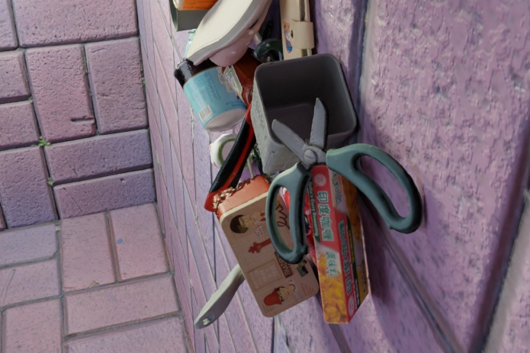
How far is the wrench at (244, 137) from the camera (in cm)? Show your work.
Edge pixels: (261, 42), (213, 211)
Actual size parallel to the image plane ≈ 23.0 cm
Size in the image = √((261 - 213)² + (211 - 42)²) = 176 px
Focal length ≈ 700 px
Distance from the camera = focal length × actual size / size in the image = 700 × 23.0 / 176 = 91.5 cm
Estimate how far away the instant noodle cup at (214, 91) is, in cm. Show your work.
Edge pixels: (184, 59), (231, 128)
Actual size parallel to the image plane ≈ 14.2 cm
Size in the image = √((231 - 184)² + (128 - 59)²) = 83 px
Distance from the camera = focal length × actual size / size in the image = 700 × 14.2 / 83 = 119.8 cm
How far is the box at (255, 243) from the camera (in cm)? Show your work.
Edge pixels: (239, 183), (294, 306)
Actual size parallel to the image plane ≈ 17.6 cm
Size in the image = √((294 - 239)² + (306 - 183)²) = 135 px
Distance from the camera = focal length × actual size / size in the image = 700 × 17.6 / 135 = 91.3 cm
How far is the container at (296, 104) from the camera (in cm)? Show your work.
Edge pixels: (265, 62), (290, 167)
Actual size parallel to the image plane ≈ 11.4 cm
Size in the image = √((290 - 265)² + (167 - 62)²) = 108 px
Distance from the camera = focal length × actual size / size in the image = 700 × 11.4 / 108 = 73.9 cm
